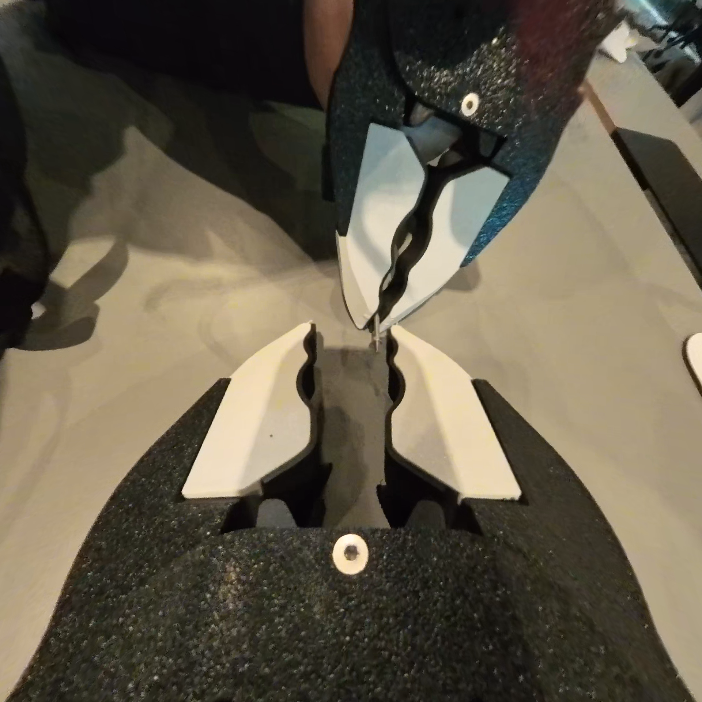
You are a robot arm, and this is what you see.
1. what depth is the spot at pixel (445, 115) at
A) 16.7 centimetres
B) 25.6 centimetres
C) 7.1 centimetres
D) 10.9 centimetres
D
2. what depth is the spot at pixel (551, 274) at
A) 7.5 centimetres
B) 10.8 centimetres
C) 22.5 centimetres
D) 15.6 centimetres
C
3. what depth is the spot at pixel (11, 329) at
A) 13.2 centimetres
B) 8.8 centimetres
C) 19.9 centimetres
A
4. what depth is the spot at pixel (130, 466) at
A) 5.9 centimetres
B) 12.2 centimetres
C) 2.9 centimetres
B
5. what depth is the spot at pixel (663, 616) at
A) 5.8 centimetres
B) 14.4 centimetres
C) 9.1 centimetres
B
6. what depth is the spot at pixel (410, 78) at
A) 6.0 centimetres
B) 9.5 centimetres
B
